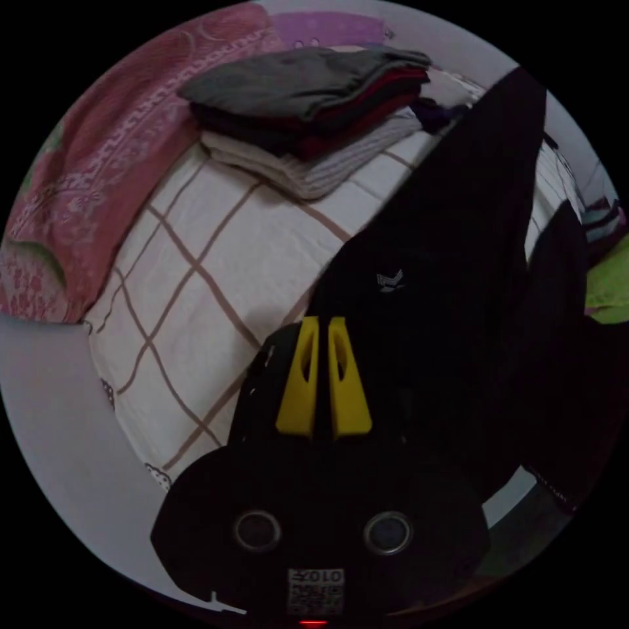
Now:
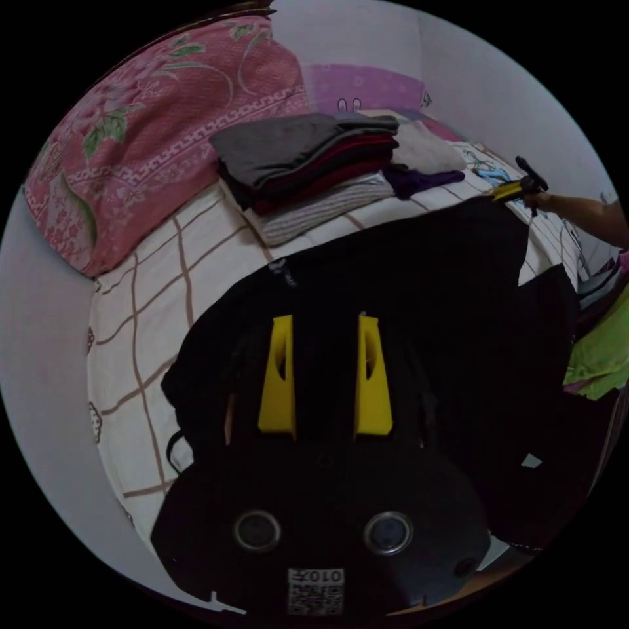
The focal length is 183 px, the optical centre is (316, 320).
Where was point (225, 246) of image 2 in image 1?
[240, 215]
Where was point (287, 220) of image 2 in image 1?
[335, 163]
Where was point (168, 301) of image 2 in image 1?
[190, 309]
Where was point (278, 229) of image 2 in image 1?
[325, 176]
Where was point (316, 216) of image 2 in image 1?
[362, 156]
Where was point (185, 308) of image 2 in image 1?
[221, 309]
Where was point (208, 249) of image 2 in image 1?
[217, 225]
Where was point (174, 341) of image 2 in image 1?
[225, 357]
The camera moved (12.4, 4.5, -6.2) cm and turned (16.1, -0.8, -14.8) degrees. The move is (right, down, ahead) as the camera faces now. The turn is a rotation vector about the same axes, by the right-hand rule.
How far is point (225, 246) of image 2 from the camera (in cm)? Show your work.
Same point in image 1: (240, 215)
Lens distortion: too large to triangulate
Depth by eye ≈ 36.5 cm
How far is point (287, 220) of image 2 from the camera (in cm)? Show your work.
Same point in image 1: (335, 163)
Lens distortion: too large to triangulate
Depth by eye ≈ 30.0 cm
